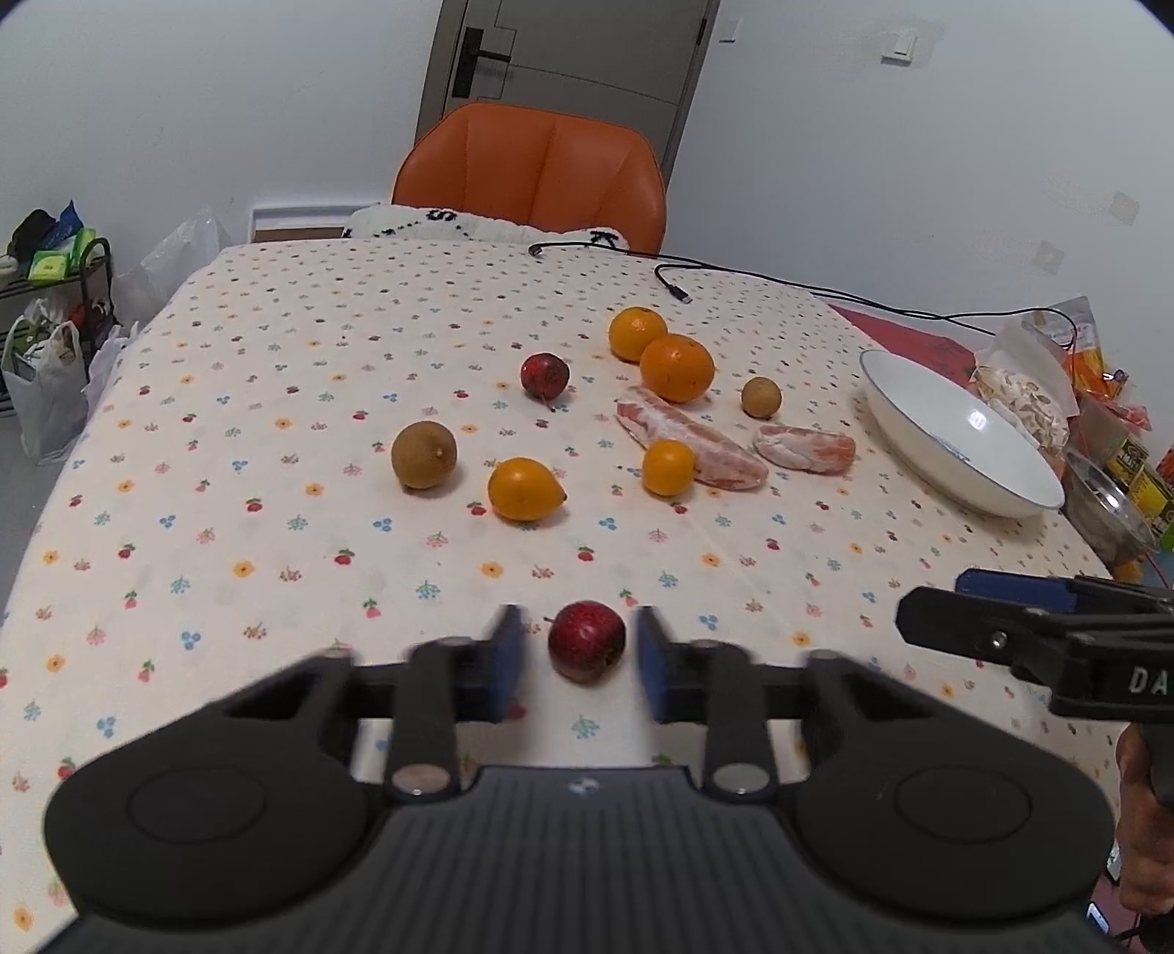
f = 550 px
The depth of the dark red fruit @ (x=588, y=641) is 15.5 centimeters.
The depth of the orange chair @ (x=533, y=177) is 88.6 centimeters.
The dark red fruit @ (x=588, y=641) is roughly 2.3 centimeters across.
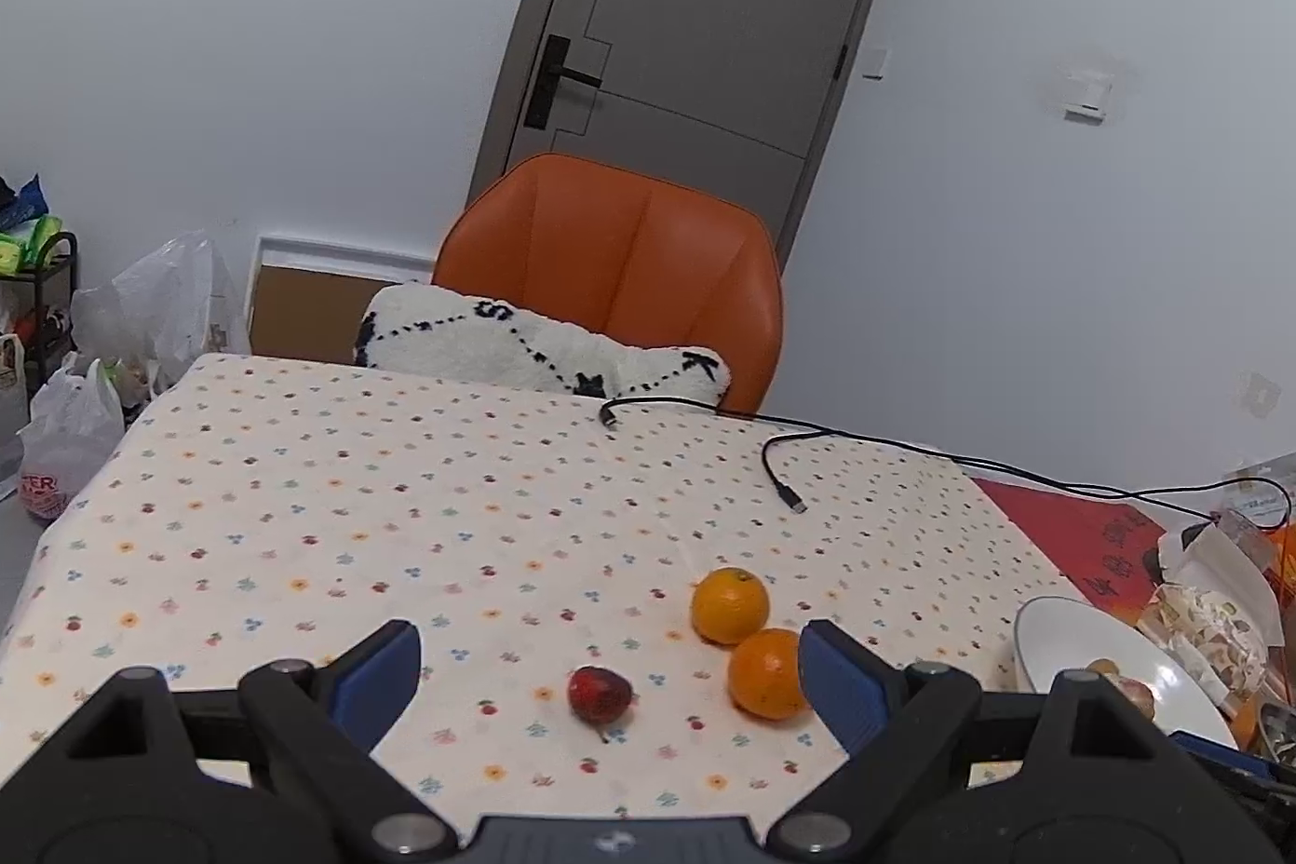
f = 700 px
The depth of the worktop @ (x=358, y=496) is 36.0 centimeters.
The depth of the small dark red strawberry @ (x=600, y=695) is 26.2 centimeters.
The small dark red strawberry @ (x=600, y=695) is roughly 2.8 centimeters across.
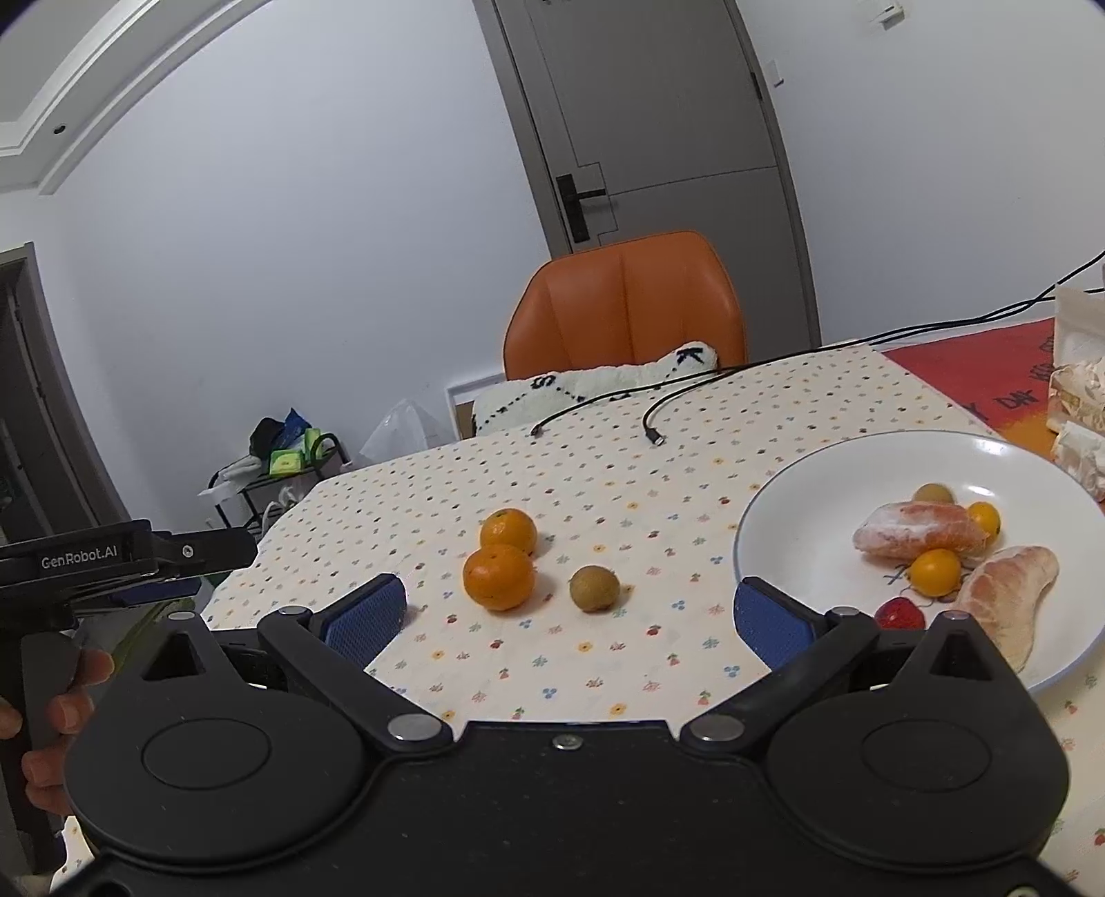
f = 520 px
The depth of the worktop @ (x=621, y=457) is 45.9 centimeters.
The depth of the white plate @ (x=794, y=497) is 27.6 centimeters.
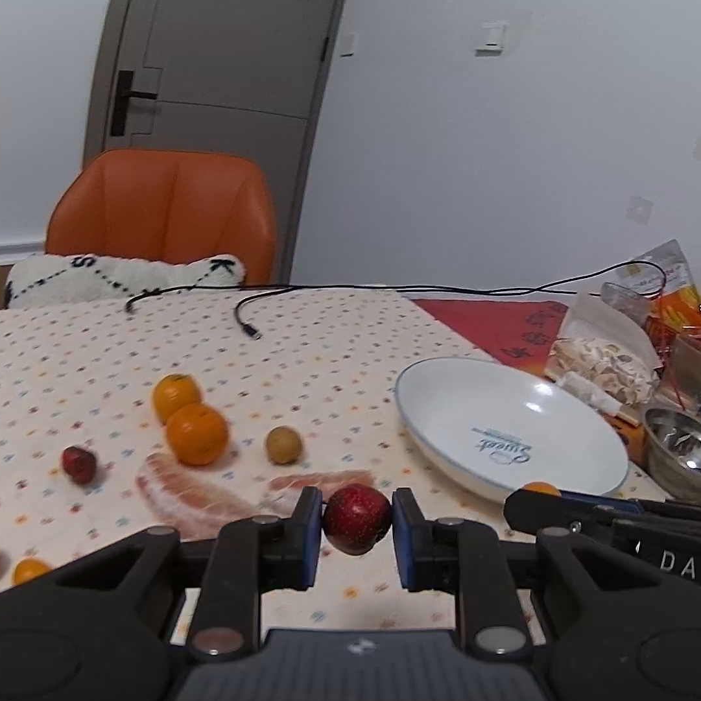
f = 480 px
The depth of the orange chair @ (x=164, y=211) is 90.5 centimeters.
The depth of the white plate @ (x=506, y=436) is 42.2 centimeters.
